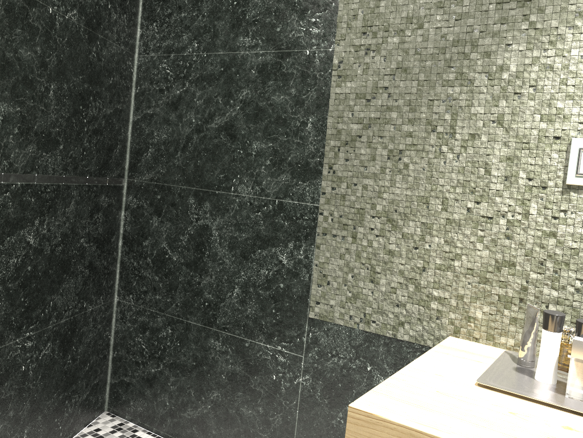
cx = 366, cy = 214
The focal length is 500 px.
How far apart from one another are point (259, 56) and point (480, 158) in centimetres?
95

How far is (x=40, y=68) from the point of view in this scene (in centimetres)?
161

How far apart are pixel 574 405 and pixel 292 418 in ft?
3.53

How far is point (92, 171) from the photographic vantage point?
198 centimetres

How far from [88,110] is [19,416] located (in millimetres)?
1113

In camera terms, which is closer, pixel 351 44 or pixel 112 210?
pixel 351 44

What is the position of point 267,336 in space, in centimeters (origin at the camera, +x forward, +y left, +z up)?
(187, 37, -46)

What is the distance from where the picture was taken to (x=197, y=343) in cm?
204

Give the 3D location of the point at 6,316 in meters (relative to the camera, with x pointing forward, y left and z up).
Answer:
(1.58, 1.15, -0.32)

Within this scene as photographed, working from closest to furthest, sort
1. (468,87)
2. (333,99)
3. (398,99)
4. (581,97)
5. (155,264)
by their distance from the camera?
(581,97)
(468,87)
(398,99)
(333,99)
(155,264)

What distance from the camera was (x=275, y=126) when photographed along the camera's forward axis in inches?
73.2

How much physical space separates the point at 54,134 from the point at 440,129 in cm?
132

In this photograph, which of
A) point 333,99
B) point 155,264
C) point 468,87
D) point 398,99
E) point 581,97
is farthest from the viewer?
point 155,264

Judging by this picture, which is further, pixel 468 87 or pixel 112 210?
pixel 112 210

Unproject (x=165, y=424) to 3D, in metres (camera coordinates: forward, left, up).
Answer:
(2.12, 0.86, -0.89)

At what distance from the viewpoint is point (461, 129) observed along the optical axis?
153 cm

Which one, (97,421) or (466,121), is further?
(97,421)

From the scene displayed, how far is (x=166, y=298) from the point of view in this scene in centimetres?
212

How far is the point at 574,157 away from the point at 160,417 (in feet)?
6.36

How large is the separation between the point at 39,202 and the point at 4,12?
1.96 feet

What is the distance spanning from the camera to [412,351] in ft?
5.26

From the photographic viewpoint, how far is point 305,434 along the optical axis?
1.79 metres

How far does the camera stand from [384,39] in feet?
5.42
